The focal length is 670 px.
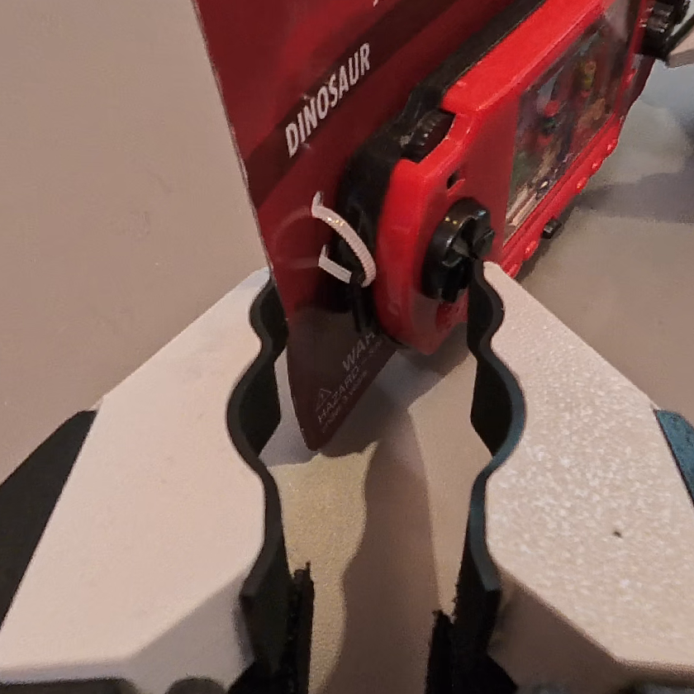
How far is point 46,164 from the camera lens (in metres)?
0.209

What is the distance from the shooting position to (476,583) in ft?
0.235

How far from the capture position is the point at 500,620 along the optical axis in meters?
0.070

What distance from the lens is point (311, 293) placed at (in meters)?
0.132

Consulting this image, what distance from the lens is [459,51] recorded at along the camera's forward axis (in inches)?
5.34

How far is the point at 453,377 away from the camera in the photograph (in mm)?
200
